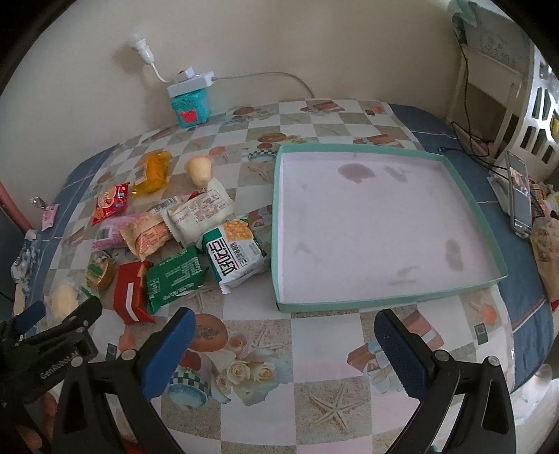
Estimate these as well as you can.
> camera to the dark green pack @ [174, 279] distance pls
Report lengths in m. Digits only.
0.196
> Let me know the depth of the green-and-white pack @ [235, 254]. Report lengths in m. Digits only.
0.205
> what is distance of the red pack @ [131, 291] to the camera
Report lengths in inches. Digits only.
7.4
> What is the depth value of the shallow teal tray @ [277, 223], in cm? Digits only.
21.6
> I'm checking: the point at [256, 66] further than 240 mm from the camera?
Yes
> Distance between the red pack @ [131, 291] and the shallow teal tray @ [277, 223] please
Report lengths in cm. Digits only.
17.8
